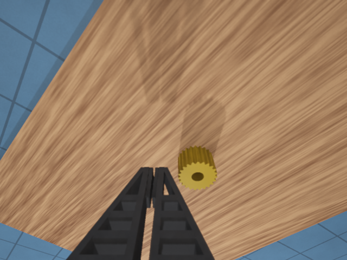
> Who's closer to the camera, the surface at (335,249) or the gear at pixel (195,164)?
The gear at pixel (195,164).
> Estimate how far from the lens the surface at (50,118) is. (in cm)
10.4 centimetres.
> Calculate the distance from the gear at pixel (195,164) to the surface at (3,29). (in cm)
10.8 centimetres.
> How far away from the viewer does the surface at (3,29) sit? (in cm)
8.4 centimetres.
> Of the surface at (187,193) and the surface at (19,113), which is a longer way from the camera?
The surface at (187,193).
